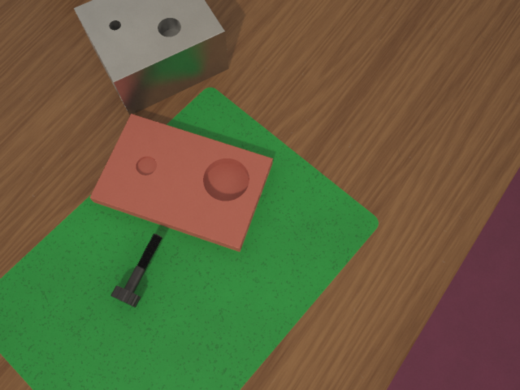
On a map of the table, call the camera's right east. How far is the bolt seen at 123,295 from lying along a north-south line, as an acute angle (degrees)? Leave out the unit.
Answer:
24
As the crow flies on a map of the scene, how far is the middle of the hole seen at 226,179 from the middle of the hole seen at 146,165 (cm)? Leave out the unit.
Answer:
7.8
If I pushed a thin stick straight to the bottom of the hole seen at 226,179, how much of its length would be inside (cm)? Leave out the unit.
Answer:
1.2
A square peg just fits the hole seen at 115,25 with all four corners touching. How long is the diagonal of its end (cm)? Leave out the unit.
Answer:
1.1
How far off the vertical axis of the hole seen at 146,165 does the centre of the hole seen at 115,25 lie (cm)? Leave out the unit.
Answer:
12.7
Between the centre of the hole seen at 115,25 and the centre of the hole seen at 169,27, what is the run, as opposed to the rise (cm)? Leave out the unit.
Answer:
5.2
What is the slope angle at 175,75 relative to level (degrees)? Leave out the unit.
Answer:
90
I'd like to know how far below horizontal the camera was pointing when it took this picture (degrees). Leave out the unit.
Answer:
70
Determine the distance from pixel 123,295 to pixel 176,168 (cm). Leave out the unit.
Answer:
12.7
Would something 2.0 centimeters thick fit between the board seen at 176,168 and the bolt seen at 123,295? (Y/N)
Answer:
N
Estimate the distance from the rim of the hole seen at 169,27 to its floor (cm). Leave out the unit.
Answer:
1.6
